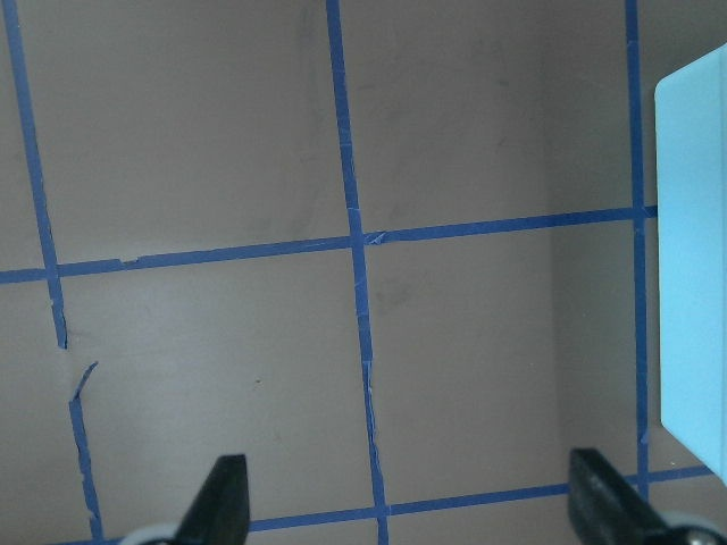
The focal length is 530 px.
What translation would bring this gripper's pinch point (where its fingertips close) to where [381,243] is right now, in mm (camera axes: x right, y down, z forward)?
(-2, -81, 275)

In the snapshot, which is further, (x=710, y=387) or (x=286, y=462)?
(x=286, y=462)

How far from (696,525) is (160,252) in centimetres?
54.3

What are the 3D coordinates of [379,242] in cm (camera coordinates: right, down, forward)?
(0.8, -2.2, 43.4)

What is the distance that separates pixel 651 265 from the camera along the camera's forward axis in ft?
1.475

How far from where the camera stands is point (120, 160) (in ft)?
1.356

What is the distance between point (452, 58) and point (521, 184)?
0.116 m

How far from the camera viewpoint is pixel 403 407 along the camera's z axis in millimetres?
456

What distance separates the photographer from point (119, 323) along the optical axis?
43.1cm

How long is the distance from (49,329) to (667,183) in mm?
519

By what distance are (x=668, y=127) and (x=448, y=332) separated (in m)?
0.242

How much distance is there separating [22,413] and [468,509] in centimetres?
39.3

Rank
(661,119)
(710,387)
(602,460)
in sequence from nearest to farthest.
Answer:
(602,460), (710,387), (661,119)

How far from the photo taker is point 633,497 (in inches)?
4.62

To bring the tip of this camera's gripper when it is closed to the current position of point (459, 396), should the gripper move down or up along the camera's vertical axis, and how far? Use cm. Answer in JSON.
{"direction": "down", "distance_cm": 5.1}

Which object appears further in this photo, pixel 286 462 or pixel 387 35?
pixel 286 462

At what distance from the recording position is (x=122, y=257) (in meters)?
0.424

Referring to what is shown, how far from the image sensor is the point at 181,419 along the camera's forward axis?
44.6 centimetres

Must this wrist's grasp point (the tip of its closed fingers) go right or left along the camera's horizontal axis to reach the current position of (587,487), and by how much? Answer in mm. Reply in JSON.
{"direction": "right", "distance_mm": 44}

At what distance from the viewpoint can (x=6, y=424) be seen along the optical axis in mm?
437

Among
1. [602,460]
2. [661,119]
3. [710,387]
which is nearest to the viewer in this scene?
[602,460]

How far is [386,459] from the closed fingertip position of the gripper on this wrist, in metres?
0.320

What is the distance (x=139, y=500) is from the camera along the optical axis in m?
0.454

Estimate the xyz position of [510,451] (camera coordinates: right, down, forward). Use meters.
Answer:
(0.125, 0.162, 0.467)

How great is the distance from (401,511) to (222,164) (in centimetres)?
33.8

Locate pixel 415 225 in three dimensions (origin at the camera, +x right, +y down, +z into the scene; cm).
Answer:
(3.7, -3.6, 43.4)

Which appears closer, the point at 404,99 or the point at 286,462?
the point at 404,99
